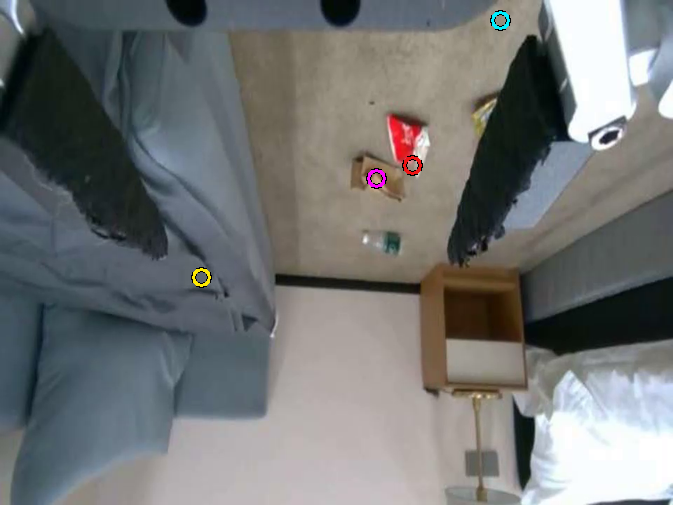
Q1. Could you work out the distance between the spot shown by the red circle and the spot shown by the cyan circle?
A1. 41.7 cm

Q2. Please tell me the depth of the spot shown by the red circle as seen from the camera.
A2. 99.9 cm

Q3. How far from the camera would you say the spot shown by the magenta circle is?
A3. 94.2 cm

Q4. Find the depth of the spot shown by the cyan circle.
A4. 60.7 cm

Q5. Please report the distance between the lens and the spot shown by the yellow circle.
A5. 73.4 cm

